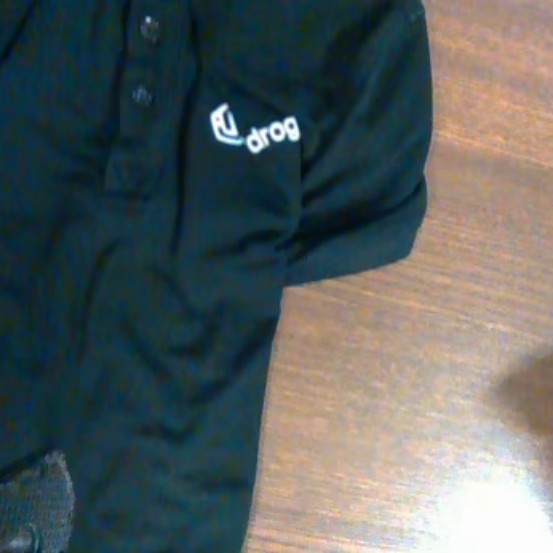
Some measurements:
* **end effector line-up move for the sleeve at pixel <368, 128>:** 2 centimetres to the right, 3 centimetres up.
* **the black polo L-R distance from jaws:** 12 centimetres to the left.
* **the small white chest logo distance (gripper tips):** 22 centimetres.
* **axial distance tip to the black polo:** 21 centimetres.
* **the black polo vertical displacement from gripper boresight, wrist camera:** 1 centimetre up.
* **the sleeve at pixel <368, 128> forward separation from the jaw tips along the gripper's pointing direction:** 22 centimetres.
